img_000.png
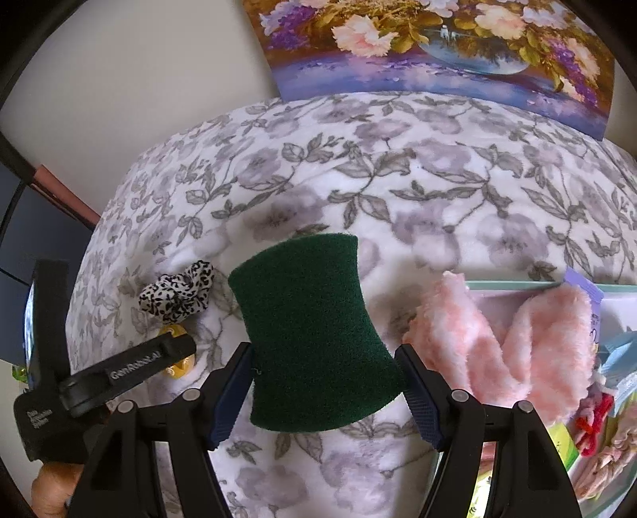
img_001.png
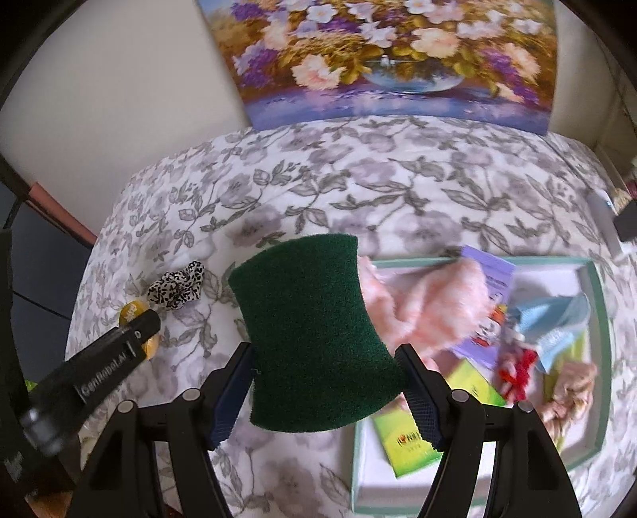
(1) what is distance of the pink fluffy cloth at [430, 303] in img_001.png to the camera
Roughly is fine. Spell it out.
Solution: One hundred seventy-seven millimetres.
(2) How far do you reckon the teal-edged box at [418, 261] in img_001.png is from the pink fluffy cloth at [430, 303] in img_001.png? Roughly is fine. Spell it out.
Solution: Forty-nine millimetres.
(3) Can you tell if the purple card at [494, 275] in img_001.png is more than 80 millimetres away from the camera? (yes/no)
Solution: Yes.
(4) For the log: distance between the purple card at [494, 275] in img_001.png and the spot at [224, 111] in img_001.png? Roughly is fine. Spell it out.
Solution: Five hundred ninety-one millimetres.
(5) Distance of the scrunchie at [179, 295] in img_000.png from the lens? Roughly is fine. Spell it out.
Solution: One hundred eighty-two millimetres.
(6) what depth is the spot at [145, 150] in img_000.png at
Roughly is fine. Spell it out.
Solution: Four hundred eighty-six millimetres.
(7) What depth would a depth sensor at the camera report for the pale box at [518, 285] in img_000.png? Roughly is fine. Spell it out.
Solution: One hundred twenty-seven millimetres.
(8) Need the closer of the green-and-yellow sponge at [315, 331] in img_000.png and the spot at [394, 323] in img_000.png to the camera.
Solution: The green-and-yellow sponge at [315, 331] in img_000.png.
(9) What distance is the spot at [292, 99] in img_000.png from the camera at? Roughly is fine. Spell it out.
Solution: Three hundred twenty-one millimetres.
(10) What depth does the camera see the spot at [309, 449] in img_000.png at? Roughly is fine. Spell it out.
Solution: One hundred fifty-one millimetres.
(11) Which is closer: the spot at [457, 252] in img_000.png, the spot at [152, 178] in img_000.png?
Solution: The spot at [457, 252] in img_000.png.
